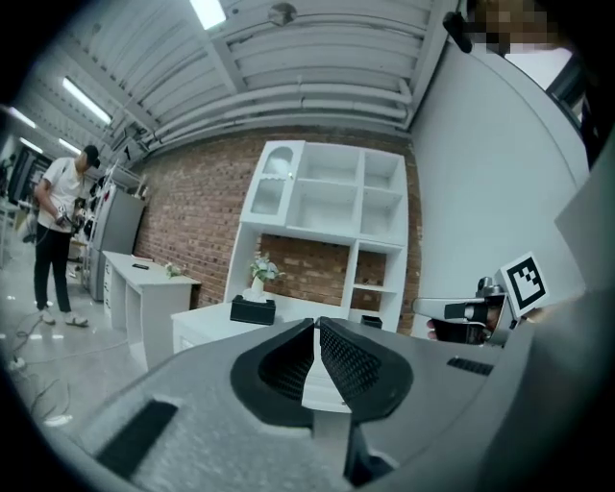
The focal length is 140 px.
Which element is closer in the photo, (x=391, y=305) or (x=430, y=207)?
(x=391, y=305)

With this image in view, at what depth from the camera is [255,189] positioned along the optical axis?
2.761 feet

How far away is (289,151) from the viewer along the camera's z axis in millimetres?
875

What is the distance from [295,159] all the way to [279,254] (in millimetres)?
680

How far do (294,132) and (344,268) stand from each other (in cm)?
145.7

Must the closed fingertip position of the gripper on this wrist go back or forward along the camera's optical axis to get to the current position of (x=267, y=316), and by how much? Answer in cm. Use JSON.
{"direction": "forward", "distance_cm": 50.3}

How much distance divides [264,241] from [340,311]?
0.754 meters

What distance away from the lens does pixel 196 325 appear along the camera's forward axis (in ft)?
1.382

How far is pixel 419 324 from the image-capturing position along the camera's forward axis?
2.689 ft

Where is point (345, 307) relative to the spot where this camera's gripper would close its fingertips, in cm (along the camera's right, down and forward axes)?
(17.9, 27.5, 62.8)

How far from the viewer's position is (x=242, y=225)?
83.4cm

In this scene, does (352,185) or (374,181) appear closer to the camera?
(352,185)

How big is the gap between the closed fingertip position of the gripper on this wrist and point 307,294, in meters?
0.953

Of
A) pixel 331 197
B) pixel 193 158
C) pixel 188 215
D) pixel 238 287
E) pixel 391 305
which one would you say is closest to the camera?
pixel 391 305

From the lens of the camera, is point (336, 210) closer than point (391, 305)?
No

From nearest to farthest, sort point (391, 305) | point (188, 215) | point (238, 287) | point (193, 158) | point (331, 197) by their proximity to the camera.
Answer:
point (391, 305) → point (238, 287) → point (331, 197) → point (188, 215) → point (193, 158)

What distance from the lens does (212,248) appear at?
1.152 m

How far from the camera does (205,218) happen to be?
1214 millimetres

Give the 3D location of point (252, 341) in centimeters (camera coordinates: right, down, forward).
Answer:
(-3.5, 5.7, 7.3)

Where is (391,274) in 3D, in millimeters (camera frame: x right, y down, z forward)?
(498, 174, 820)

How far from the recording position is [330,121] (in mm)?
1257

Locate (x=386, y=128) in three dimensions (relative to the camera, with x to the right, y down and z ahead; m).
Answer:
(0.811, -1.262, 1.189)

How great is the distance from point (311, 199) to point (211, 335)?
99.6cm

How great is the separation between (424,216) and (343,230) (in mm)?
716

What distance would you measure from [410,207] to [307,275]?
1016 millimetres

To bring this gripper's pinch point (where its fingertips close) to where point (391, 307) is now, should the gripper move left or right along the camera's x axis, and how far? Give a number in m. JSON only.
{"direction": "right", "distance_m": 0.461}

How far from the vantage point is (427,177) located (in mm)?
967
